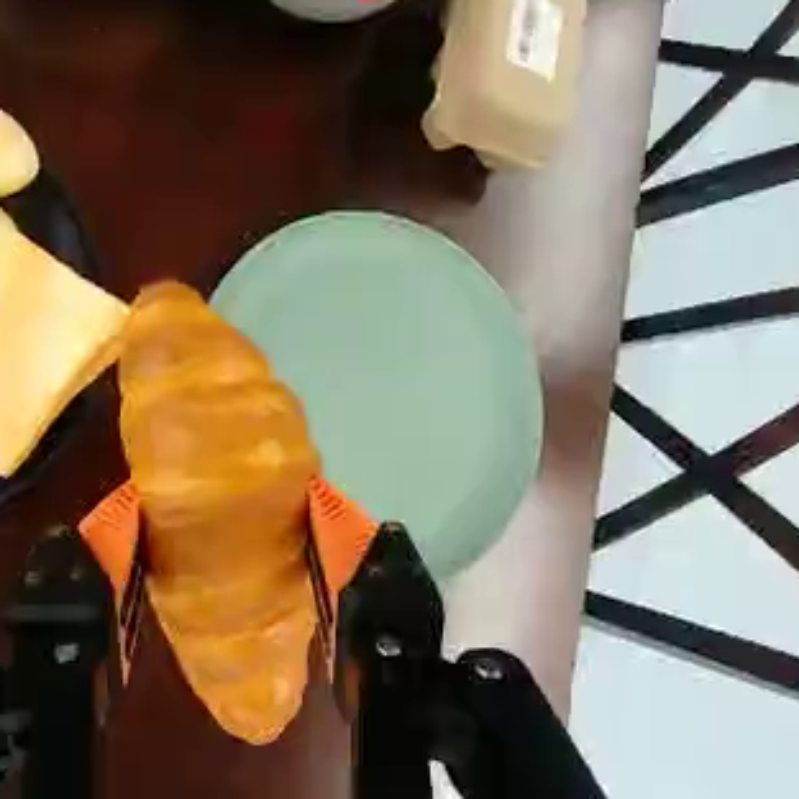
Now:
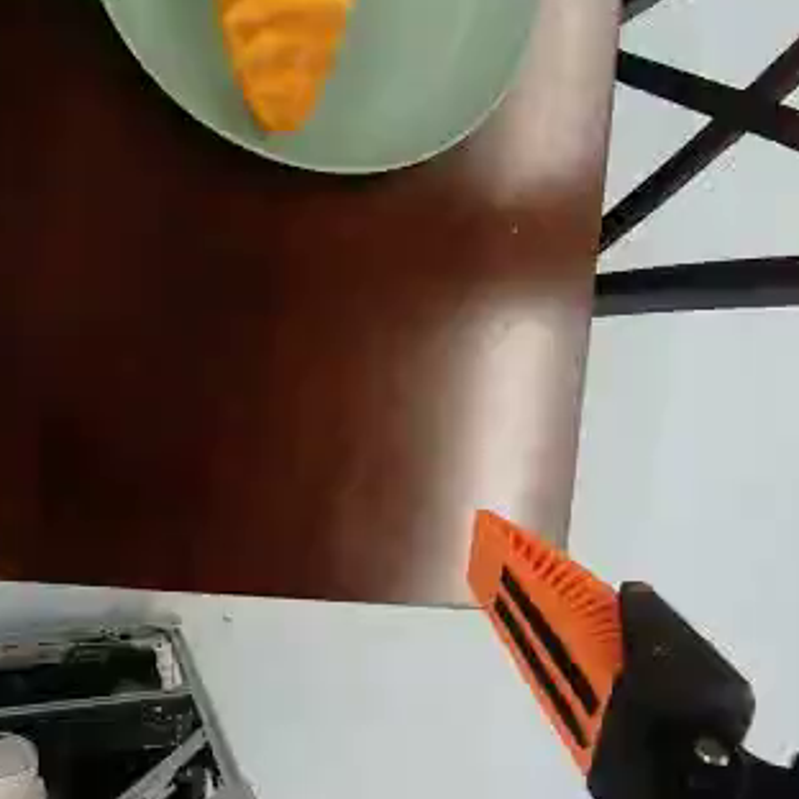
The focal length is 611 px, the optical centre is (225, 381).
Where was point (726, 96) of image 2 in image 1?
[696, 455]
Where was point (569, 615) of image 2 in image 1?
moved
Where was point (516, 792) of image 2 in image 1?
out of view
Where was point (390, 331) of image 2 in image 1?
hidden
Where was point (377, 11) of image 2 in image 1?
[410, 455]
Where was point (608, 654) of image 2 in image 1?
moved
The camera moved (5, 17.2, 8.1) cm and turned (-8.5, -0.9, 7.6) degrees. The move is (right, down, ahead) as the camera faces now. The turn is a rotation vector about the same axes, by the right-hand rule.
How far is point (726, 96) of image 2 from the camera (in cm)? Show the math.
In image 1: (696, 455)
Lens distortion: too large to triangulate
Depth by eye ≈ 53.6 cm
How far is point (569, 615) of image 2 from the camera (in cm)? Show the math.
In image 1: it moved, so can't triangulate
Depth by eye ≈ 13.0 cm
